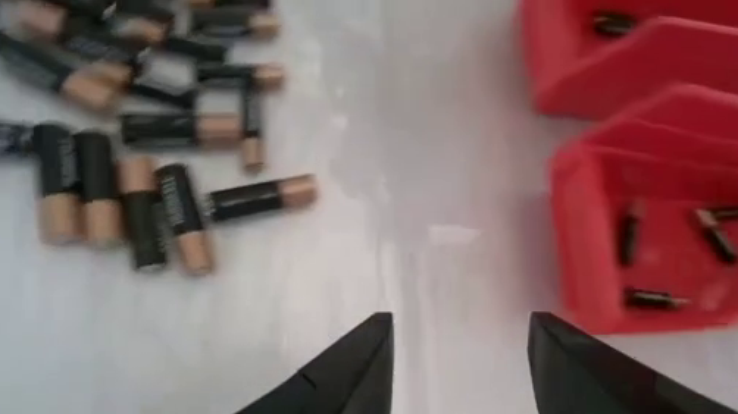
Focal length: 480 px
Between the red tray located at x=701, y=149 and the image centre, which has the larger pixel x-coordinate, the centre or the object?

the object

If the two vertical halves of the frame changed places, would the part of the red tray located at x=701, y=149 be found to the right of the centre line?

no

